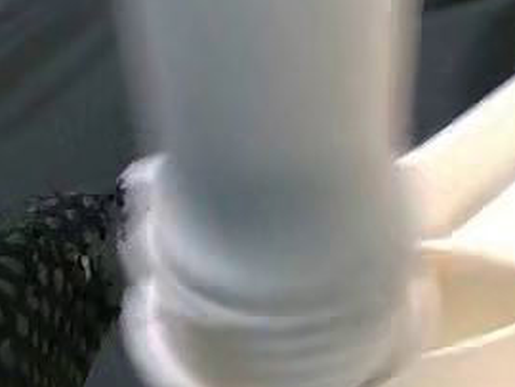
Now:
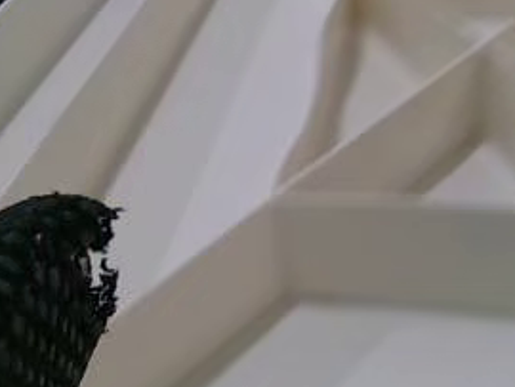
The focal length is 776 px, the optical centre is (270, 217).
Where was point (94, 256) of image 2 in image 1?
on the gripper
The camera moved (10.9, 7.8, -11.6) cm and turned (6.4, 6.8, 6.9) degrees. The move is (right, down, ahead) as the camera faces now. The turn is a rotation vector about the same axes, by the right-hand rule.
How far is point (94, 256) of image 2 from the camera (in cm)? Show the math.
Same point in image 1: it moves with the camera, so can't triangulate
Depth by eye ~ 9.3 cm
